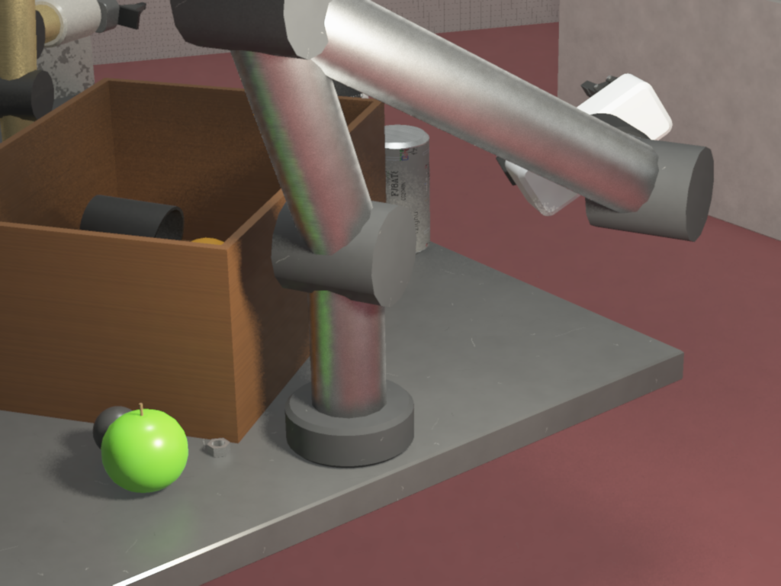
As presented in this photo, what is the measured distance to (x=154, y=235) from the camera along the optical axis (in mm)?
1560

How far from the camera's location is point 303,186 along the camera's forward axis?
4.152 feet

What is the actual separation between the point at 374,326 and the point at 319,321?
0.043 m

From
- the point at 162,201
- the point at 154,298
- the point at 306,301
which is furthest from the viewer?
the point at 162,201

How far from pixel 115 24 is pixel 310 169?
0.799 metres

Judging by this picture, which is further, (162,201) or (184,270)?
(162,201)

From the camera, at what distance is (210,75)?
15.369 ft

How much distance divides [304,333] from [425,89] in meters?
0.366

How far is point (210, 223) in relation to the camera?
5.924 ft

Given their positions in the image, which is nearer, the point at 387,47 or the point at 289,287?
the point at 387,47

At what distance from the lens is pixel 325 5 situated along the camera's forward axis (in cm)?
117.1

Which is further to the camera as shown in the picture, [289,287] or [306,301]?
[306,301]

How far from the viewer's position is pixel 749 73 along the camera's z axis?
348.2cm

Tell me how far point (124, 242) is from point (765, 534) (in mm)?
1418

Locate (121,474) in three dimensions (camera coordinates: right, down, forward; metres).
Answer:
(-0.203, 0.137, 1.322)

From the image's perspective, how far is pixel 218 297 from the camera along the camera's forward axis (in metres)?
1.372

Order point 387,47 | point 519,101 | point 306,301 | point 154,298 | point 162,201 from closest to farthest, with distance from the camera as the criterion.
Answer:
point 387,47, point 519,101, point 154,298, point 306,301, point 162,201

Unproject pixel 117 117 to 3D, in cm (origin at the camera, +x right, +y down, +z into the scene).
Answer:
(-27.9, -18.0, 179.0)

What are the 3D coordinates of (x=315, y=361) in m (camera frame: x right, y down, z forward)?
(-0.059, 0.054, 1.378)

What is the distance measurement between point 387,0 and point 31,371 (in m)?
3.631

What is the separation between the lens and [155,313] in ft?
4.579

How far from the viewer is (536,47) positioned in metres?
4.883

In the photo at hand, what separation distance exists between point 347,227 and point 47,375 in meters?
0.316
